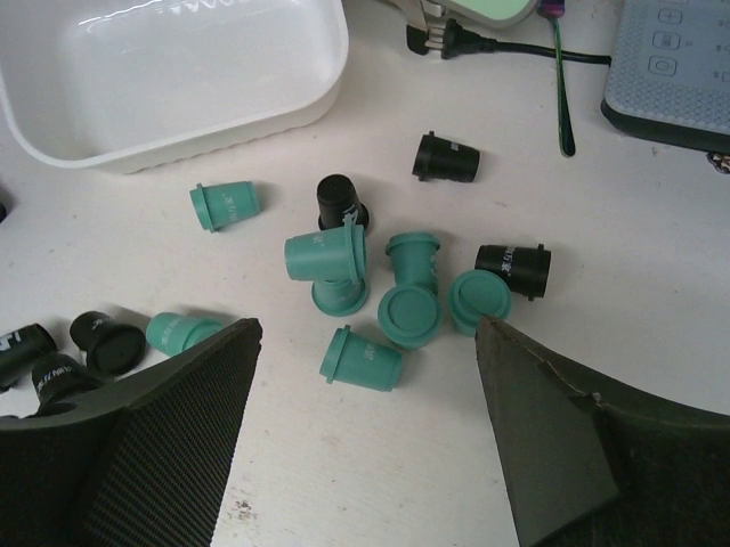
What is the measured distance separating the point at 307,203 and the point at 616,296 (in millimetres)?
224

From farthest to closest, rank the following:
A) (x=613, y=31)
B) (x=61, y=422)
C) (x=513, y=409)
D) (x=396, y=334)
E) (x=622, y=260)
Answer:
1. (x=613, y=31)
2. (x=622, y=260)
3. (x=396, y=334)
4. (x=513, y=409)
5. (x=61, y=422)

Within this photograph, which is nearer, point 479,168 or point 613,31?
point 479,168

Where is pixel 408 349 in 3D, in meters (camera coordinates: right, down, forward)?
(0.025, 0.045, 0.274)

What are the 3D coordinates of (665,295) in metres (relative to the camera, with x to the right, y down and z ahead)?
(0.191, 0.013, 0.286)

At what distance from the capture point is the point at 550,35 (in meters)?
0.390

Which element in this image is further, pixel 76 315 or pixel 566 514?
pixel 76 315

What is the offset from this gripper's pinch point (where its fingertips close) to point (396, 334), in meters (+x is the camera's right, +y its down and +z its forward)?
(0.021, 0.015, 0.102)

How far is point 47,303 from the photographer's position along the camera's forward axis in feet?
1.062

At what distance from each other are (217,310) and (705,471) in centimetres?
29.6

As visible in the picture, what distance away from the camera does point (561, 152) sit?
0.338 metres

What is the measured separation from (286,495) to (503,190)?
250 mm

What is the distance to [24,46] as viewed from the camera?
38.0 centimetres

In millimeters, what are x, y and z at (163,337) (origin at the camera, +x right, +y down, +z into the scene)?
(-125, 38, 273)

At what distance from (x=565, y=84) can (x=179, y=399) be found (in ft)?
1.266

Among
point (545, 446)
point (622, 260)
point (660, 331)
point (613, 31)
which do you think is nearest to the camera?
point (545, 446)

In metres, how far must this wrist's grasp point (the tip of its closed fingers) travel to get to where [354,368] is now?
0.113

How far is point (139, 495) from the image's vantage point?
7.6cm

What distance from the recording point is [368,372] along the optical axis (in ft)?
0.842

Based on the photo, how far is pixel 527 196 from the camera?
32.5 cm

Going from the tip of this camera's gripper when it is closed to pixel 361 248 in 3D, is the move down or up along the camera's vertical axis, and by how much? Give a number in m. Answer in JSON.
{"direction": "up", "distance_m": 0.033}

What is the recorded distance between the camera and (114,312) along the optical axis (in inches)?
12.43

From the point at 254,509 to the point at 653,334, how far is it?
262 mm

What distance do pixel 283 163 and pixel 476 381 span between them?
22.1 cm

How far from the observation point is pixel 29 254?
0.343 meters

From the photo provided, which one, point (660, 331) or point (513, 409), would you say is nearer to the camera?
point (513, 409)

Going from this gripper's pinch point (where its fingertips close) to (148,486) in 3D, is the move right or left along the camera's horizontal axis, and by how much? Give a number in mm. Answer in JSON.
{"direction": "left", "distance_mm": 34}
